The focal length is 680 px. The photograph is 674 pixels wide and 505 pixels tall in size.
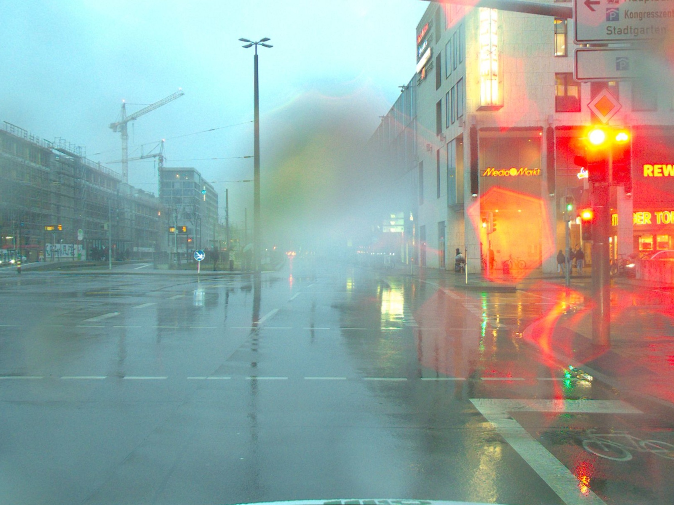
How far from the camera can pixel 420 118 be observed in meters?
61.5

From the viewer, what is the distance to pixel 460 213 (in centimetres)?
5103

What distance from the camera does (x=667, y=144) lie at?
4850 centimetres

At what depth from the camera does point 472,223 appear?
45176 millimetres

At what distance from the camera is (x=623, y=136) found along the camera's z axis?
45.2 m

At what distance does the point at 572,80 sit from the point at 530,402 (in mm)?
5883

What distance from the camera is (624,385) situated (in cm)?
770

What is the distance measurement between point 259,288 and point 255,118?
10914mm

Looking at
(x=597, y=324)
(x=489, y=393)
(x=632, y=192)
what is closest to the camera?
(x=489, y=393)

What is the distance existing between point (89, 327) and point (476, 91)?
7992 mm

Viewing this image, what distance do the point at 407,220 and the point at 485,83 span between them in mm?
45823

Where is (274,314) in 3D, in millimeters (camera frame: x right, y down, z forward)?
(-1422, 1327, 15414)

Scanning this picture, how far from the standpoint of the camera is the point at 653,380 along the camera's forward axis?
25.9ft

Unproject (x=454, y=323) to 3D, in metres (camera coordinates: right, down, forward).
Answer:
(8.84, 5.06, 50.95)

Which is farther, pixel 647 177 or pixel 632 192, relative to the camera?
pixel 647 177

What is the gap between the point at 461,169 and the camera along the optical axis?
48.6m

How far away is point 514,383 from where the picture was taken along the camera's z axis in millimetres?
7718

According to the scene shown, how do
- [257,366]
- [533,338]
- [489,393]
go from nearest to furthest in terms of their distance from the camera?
[489,393]
[257,366]
[533,338]

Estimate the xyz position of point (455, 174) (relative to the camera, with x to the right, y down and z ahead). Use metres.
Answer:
(8.44, -5.32, 48.59)

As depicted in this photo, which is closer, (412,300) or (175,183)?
(175,183)

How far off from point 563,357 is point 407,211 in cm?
4736

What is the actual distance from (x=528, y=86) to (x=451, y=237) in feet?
133

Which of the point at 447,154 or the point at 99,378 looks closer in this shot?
the point at 99,378
